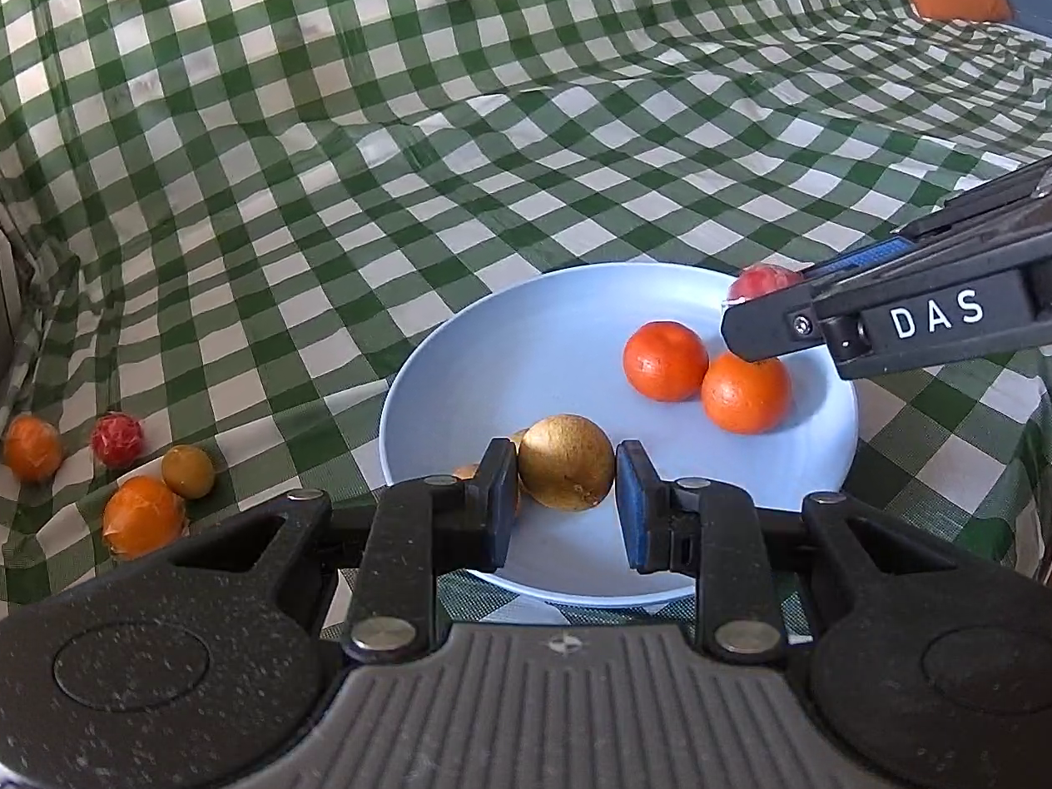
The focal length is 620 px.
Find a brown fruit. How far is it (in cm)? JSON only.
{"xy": [566, 457], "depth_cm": 14.7}
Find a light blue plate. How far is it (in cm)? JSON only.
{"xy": [538, 348], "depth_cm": 31.1}
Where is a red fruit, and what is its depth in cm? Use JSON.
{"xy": [117, 439], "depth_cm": 25.2}
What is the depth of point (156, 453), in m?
0.269
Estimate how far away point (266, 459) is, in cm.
26.5
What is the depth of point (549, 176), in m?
0.488
